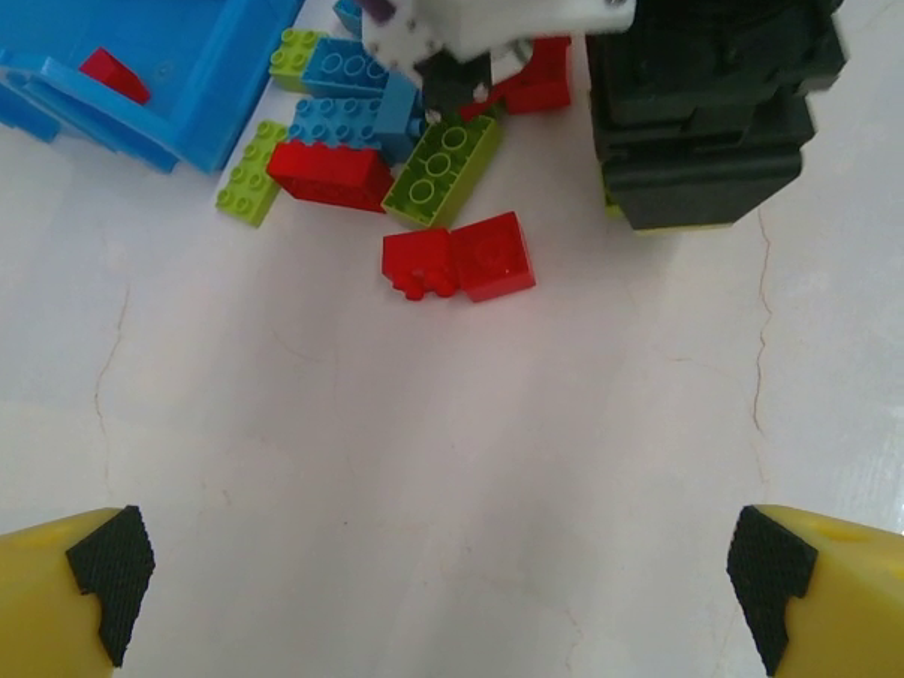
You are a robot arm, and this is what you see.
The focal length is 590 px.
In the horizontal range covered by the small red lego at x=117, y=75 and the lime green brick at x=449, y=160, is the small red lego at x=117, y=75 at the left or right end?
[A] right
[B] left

B

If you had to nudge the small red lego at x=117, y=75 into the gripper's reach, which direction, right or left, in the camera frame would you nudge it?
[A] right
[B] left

A

